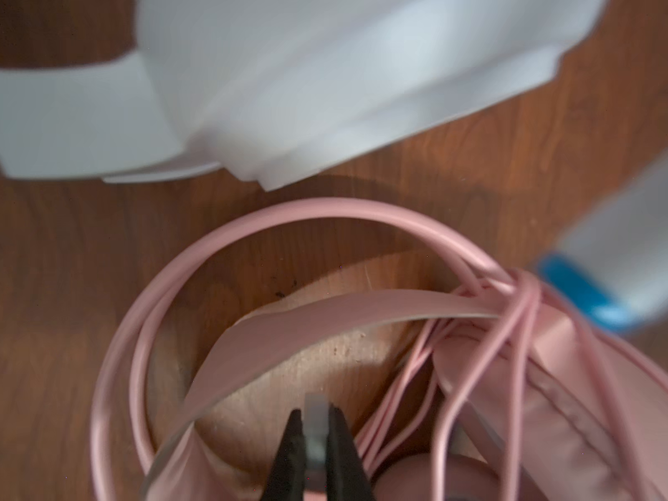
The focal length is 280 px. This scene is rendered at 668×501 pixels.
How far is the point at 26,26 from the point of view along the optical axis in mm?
87

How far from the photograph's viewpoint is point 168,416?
0.123 metres

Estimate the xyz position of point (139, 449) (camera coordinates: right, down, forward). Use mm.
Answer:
(-88, 84, 119)

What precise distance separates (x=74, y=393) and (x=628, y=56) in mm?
324

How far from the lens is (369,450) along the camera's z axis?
159 millimetres

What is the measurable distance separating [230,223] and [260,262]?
0.037 metres

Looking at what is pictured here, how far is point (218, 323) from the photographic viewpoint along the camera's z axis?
4.88 inches

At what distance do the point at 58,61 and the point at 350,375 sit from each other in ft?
0.563

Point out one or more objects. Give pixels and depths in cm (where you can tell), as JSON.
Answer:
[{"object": "white headphones", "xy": [314, 87], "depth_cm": 4.0}, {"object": "pink headband", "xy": [356, 304]}]

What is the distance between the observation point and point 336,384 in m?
0.151

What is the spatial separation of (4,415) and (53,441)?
0.068 feet

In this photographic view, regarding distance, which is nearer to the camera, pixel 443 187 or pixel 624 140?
pixel 443 187

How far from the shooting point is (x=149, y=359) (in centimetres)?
11.6

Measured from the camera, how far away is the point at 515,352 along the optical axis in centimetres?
9.4

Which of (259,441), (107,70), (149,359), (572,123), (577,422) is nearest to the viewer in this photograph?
(107,70)

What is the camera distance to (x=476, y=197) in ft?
0.519

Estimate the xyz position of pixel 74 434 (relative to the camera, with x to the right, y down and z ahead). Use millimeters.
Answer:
(-112, 74, 112)

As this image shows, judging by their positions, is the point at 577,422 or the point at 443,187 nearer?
the point at 577,422
